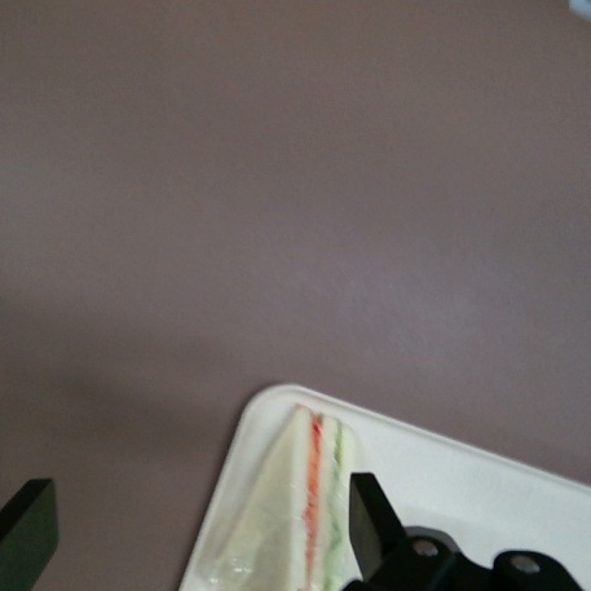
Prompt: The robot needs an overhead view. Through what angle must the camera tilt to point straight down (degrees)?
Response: 7

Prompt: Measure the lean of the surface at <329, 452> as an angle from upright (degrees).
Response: 90

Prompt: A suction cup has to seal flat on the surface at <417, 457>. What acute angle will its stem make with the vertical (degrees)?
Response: 0

